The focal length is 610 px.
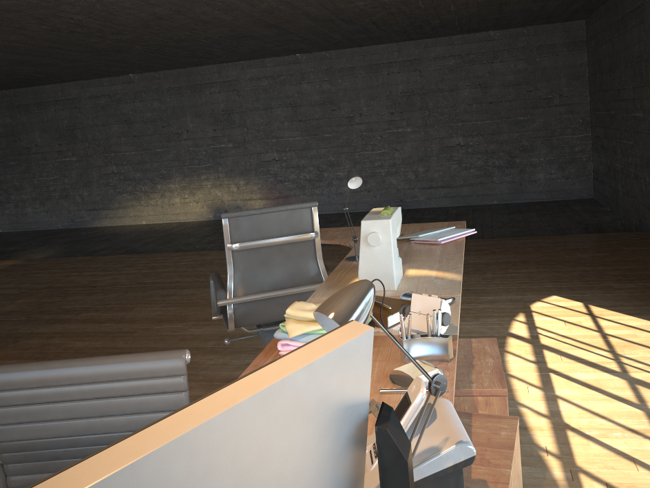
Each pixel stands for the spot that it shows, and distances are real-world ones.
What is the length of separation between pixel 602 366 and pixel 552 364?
243 mm

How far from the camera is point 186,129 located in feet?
33.5

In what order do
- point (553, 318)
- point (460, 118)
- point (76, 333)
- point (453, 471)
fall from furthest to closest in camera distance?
point (460, 118) > point (76, 333) > point (553, 318) > point (453, 471)

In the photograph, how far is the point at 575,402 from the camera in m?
2.83

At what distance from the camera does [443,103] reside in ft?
30.0

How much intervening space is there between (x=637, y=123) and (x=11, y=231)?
1059 cm

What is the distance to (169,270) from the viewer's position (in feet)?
21.1

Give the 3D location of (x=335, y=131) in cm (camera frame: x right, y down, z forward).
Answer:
(17, -180, 963)

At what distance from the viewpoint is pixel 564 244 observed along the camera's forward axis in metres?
5.89

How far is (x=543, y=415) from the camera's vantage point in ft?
9.03

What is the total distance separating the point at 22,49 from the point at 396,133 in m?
5.28

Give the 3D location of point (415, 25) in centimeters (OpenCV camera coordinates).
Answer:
(116, -280, 757)

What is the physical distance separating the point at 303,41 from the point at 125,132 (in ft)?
13.5

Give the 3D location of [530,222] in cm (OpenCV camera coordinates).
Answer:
(257, -27, 756)

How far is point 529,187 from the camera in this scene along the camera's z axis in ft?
29.9

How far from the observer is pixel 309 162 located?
32.3 ft

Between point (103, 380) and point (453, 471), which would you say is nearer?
point (453, 471)

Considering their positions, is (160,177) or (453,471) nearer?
(453,471)

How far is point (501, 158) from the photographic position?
9112 mm

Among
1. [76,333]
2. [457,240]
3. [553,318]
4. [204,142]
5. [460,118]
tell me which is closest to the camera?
[457,240]

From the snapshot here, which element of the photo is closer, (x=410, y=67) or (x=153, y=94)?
(x=410, y=67)

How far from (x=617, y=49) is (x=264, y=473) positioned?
7385mm

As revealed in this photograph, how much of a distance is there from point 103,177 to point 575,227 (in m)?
7.88
